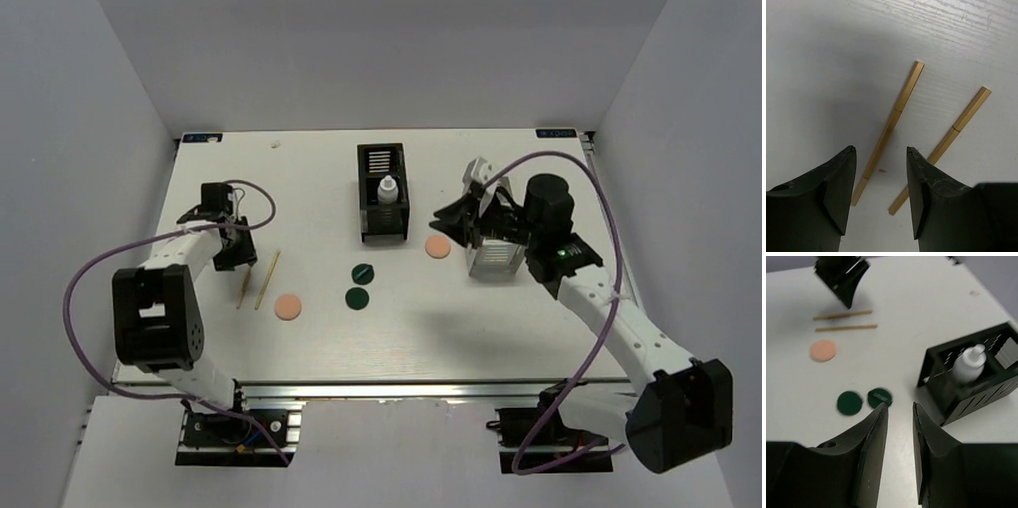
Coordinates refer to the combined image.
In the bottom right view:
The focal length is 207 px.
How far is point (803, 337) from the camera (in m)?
0.50
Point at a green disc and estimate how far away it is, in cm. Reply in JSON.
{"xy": [880, 397], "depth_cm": 42.8}
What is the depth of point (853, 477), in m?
0.06
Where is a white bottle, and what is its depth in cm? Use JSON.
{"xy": [969, 363], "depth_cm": 30.7}
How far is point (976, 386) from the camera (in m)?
0.32
